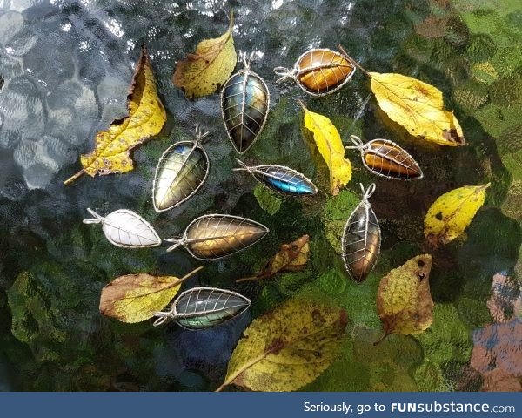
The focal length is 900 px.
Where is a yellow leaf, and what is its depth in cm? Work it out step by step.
Position in the image: (126, 126)
Endpoints: (69, 184), (154, 79)
Span in the image = sqrt((154 - 69)^2 + (184 - 79)^2) = 135 px
Real span: about 6.5 cm
Distance from the camera = focal length * real span / span in the image = 900 * 6.5 / 135 = 43.3 cm
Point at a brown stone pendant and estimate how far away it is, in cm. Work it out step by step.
Position in the image: (318, 71)
Endpoints: (277, 74), (354, 70)
Span in the image = sqrt((354 - 277)^2 + (74 - 70)^2) = 77 px
Real span: about 3.7 cm
Distance from the camera = focal length * real span / span in the image = 900 * 3.7 / 77 = 43.2 cm
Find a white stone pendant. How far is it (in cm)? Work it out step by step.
Position in the image: (126, 229)
Endpoints: (87, 211), (160, 241)
Span in the image = sqrt((160 - 87)^2 + (241 - 211)^2) = 79 px
Real span: about 3.8 cm
Distance from the camera = focal length * real span / span in the image = 900 * 3.8 / 79 = 43.3 cm
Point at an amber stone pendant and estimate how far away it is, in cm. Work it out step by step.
Position in the image: (218, 236)
Endpoints: (163, 240), (267, 229)
Span in the image = sqrt((267 - 163)^2 + (240 - 229)^2) = 105 px
Real span: about 4.9 cm
Distance from the camera = focal length * real span / span in the image = 900 * 4.9 / 105 = 42.0 cm
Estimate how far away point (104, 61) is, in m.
0.44
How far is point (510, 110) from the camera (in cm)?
43.3
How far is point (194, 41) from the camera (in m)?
0.44
